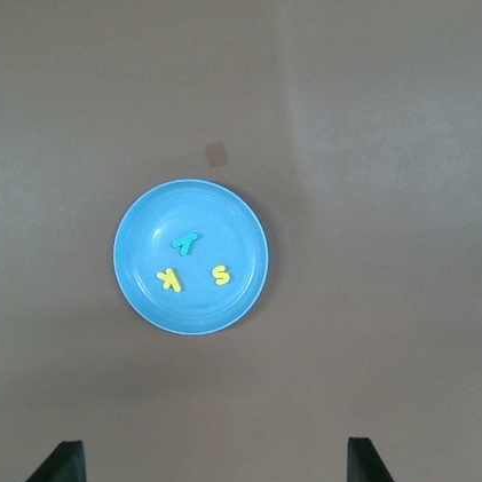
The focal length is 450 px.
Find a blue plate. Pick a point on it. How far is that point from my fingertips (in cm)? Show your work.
Where the fingertips would meet: pixel (218, 447), depth ≈ 16.4 cm
Blue plate: pixel (190, 249), depth ≈ 58.1 cm
Ahead = object depth − fingertip depth = 58.1 − 16.4 = 41.7 cm
Right of the fingertips ≈ -6.2 cm
Down from the fingertips ≈ -10.2 cm
Total distance = √(ahead² + right² + down²) = √(41.7² + (-6.2)² + (-10.2)²) = 43.4 cm
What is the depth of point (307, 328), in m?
0.594
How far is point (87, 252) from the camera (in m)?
0.594
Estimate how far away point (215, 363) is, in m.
0.607
